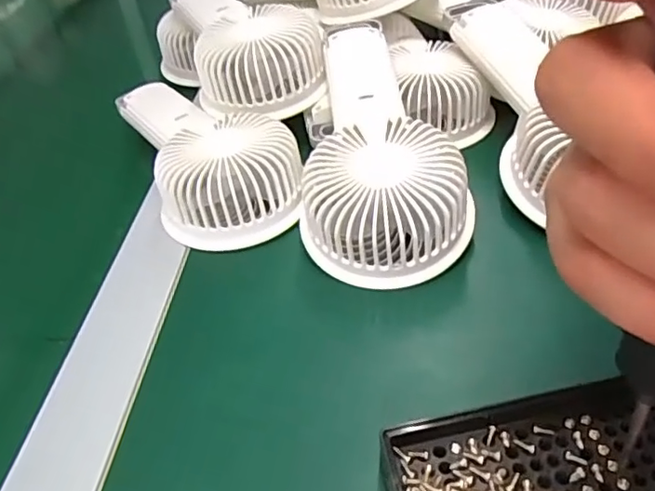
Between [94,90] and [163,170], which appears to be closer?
[163,170]

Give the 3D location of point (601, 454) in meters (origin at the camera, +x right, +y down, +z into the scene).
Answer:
(0.094, 0.072, 0.195)

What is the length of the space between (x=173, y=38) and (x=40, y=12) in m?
1.54

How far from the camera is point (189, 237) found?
0.31 meters

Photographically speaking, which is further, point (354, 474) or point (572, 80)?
point (354, 474)

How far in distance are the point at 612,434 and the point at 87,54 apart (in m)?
1.97

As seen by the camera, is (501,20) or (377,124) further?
(501,20)

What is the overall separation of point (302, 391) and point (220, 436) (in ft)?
0.41

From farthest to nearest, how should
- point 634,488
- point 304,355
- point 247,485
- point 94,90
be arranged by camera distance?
1. point 94,90
2. point 304,355
3. point 247,485
4. point 634,488

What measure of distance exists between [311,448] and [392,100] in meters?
0.56

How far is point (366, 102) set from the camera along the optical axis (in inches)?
12.14

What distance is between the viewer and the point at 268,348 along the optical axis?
0.78 metres

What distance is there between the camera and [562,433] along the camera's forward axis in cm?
20.2

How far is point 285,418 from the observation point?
29.91 inches

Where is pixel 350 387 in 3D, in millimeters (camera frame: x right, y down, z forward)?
(32, 199, 792)

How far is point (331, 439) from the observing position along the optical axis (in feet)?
2.50

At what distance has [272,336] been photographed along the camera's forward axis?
0.79m

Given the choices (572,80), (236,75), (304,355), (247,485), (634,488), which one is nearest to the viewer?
(572,80)

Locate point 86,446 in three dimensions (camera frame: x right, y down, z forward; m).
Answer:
(-0.302, 0.253, 0.709)

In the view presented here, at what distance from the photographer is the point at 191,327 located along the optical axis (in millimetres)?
761

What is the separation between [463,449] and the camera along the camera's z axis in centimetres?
20.1

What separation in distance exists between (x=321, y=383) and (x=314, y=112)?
1.673 feet

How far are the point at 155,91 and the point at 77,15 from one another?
1656 mm
